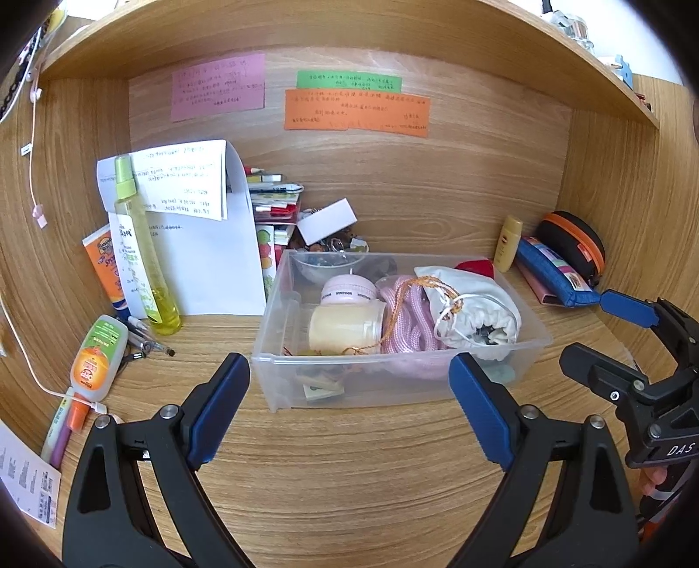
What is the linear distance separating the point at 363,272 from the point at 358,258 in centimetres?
2.1

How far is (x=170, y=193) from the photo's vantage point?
203 millimetres

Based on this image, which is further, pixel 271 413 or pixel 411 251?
pixel 411 251

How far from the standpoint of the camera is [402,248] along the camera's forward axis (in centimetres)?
44.4

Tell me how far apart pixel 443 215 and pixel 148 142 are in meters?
0.499

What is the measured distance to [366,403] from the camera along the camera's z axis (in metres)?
0.218

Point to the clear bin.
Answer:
(393,380)

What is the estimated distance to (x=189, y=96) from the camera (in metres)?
0.264

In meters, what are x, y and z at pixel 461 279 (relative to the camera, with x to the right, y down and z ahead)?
(0.099, -0.004, 0.229)

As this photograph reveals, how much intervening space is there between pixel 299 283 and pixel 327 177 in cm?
16.4

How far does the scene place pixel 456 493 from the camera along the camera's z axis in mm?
149

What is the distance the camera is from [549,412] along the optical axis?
201mm

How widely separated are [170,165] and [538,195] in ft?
1.908

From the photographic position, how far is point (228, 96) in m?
0.279

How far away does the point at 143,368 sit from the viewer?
0.226 metres

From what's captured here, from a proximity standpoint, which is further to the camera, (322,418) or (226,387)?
(322,418)

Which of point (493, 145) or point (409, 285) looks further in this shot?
point (493, 145)

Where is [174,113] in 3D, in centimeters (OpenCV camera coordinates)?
(-26.1, -25.2, 27.2)
